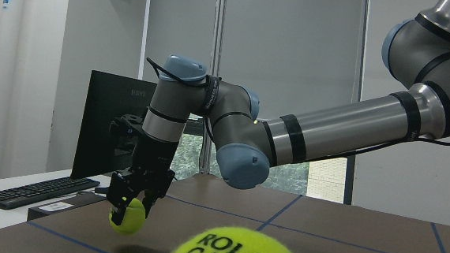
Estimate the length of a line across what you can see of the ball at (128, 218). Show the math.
True size ≈ 6.4 cm
Opposite edges: (112, 227), (144, 210)
Size in pixels = √((144 - 112)² + (227 - 210)²) = 36 px
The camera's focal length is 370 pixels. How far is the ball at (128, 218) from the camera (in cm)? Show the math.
Distance from the camera = focal length × true size / size in pixels = 370 × 6.4 / 36 = 65.8 cm
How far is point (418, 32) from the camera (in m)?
0.620
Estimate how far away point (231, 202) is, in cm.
108.4
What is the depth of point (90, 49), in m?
2.606
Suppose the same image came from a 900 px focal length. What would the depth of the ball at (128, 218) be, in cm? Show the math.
Distance from the camera = focal length × true size / size in pixels = 900 × 6.4 / 36 = 160.0 cm
